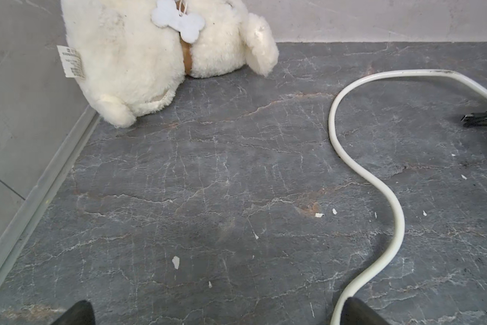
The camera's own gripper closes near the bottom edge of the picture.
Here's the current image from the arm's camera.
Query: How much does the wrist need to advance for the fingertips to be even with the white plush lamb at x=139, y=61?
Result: Roughly 0.218 m.
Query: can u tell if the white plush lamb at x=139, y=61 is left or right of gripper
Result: Going by the photo, left.
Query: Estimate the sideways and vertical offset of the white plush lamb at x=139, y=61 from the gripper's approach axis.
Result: It's 0.077 m to the left and 0.067 m up.
